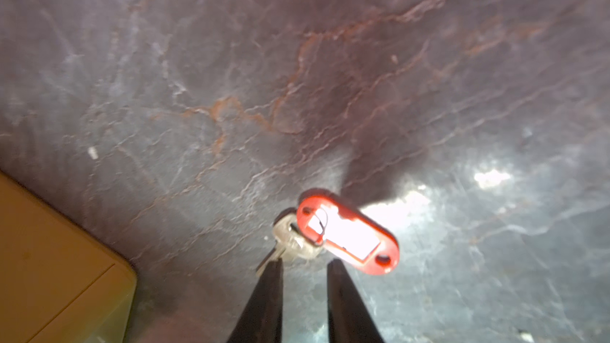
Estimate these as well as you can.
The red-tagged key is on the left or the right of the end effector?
right
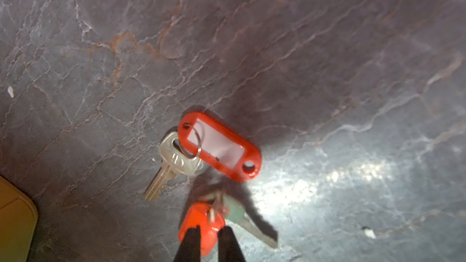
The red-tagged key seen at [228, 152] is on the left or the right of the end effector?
right
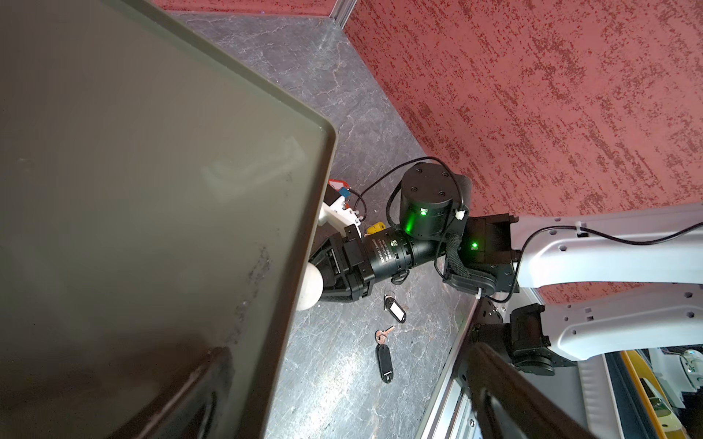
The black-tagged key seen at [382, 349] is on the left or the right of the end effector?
right
